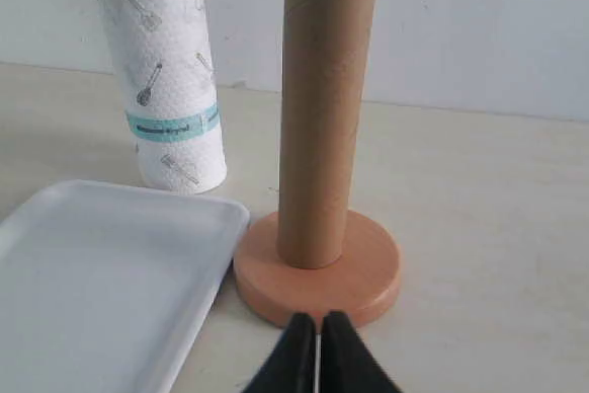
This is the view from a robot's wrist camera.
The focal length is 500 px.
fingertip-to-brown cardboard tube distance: 19.9 cm
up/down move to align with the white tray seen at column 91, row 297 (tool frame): 10.8 cm down
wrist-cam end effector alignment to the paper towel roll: 12.2 cm to the left, 2.5 cm up
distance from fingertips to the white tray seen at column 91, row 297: 29.1 cm
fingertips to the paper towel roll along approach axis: 31.7 cm
